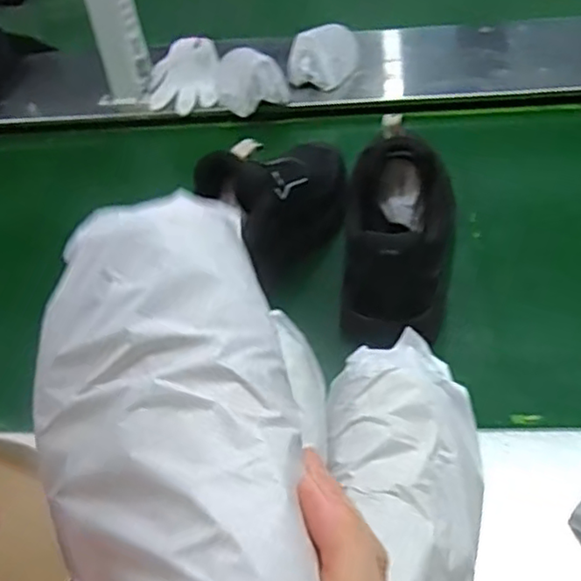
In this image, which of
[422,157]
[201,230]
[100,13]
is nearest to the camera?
[201,230]

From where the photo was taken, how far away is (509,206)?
0.766 m

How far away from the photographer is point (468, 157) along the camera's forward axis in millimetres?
911

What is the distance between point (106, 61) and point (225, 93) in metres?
0.184

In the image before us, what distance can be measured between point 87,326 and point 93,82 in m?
1.136

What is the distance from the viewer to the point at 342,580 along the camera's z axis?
0.172m

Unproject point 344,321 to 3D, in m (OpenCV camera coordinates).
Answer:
(0.054, 0.031, 0.642)

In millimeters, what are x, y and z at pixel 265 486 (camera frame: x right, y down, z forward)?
(-7, 56, 182)

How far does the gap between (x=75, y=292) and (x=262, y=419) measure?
9.2cm

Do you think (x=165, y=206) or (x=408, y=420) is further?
(x=408, y=420)

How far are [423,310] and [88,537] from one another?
43.2 centimetres

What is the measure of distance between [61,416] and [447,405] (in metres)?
0.255

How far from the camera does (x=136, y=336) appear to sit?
0.735 feet

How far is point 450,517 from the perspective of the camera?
1.170ft

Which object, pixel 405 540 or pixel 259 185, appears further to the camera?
pixel 259 185

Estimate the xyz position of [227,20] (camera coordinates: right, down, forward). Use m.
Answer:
(-0.209, -0.903, 2.131)

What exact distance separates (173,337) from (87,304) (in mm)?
40

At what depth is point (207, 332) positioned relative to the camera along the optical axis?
22.2 centimetres

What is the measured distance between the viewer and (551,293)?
663 mm

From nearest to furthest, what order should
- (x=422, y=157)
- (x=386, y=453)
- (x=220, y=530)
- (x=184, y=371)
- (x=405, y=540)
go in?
1. (x=220, y=530)
2. (x=184, y=371)
3. (x=405, y=540)
4. (x=386, y=453)
5. (x=422, y=157)

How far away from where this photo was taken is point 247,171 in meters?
0.616

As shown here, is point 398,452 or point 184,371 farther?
point 398,452

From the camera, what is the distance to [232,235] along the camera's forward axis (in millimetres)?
267
